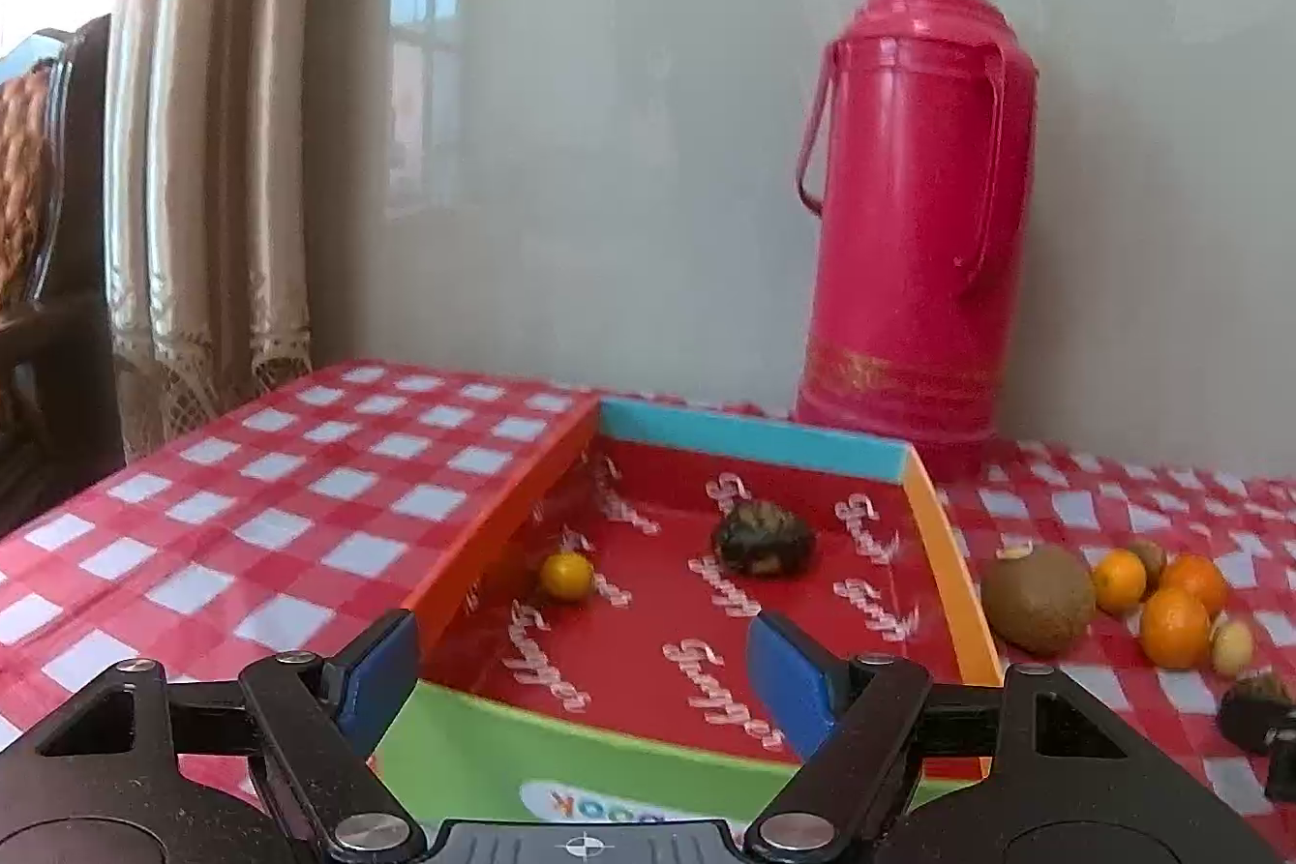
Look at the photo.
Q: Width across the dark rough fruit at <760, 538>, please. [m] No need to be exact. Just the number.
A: 0.04
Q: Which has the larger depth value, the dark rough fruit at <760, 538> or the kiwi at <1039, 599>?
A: dark rough fruit
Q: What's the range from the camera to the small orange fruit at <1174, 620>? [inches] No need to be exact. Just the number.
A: 9
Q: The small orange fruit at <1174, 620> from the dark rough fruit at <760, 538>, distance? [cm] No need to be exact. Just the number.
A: 21
